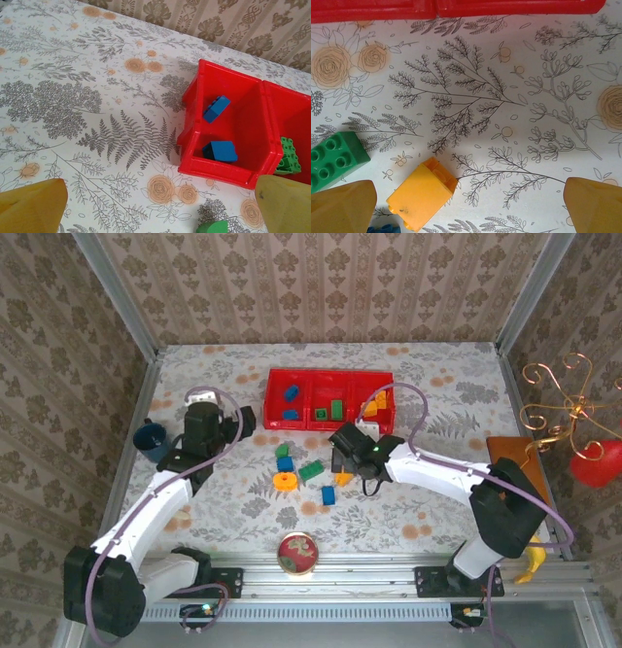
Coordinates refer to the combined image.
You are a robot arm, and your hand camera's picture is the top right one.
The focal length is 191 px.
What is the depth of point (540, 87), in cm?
16.3
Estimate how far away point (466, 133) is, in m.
0.164
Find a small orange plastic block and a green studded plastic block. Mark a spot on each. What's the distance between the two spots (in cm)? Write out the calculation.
Small orange plastic block: pixel (421, 198), depth ≈ 13.3 cm
Green studded plastic block: pixel (332, 160), depth ≈ 15.0 cm
Gap in the image plane ≈ 7.9 cm
Depth gap = 15.0 - 13.3 = 1.7 cm
Distance = √(gap in the image plane² + depth gap²) = √(7.9² + 1.7²) = 8.1 cm
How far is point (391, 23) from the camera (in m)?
0.175
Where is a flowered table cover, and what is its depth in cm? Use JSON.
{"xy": [515, 63], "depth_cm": 16.5}
